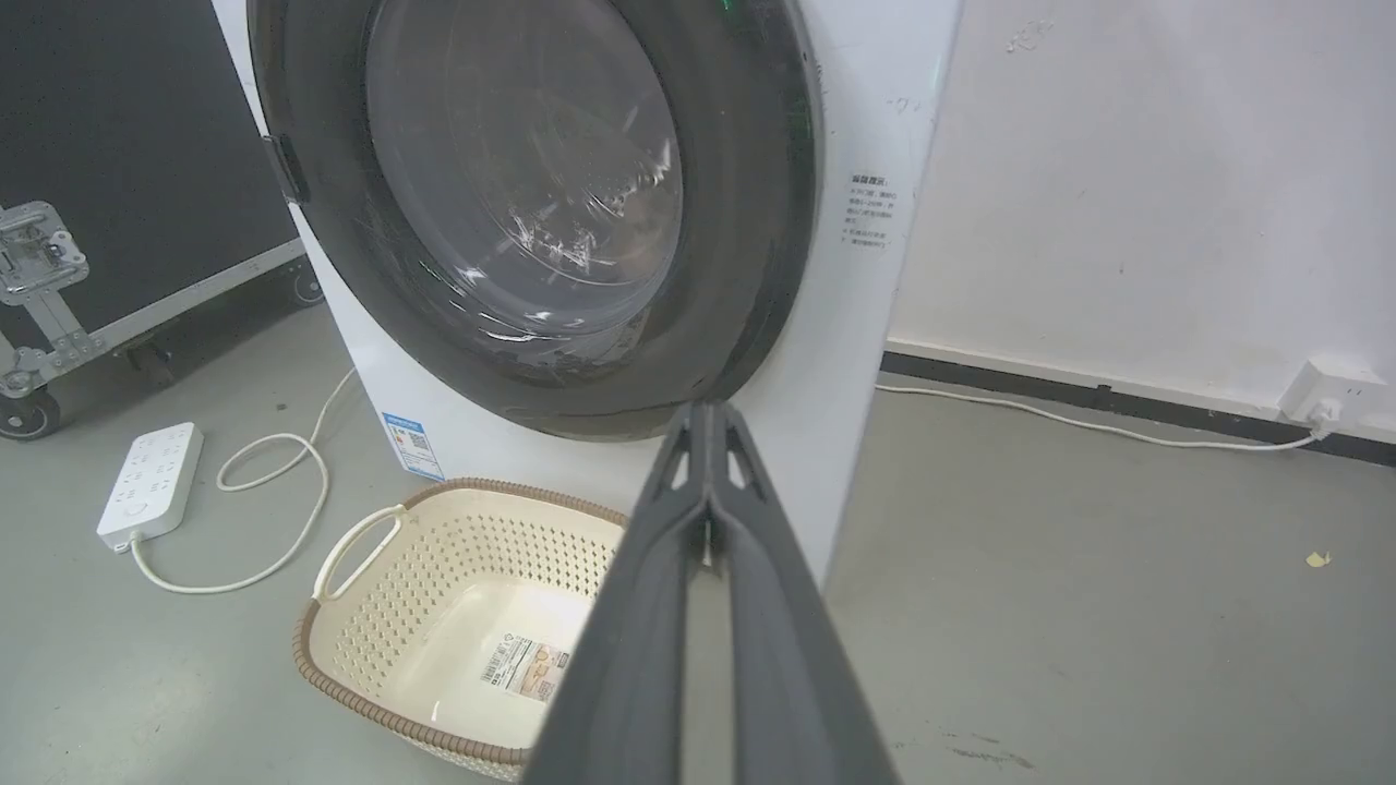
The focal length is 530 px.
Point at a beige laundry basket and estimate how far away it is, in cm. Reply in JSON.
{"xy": [433, 644], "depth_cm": 59.7}
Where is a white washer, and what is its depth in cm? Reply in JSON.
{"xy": [603, 178], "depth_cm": 45.0}
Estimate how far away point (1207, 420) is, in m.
0.847
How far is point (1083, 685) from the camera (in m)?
0.556
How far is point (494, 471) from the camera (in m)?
0.690
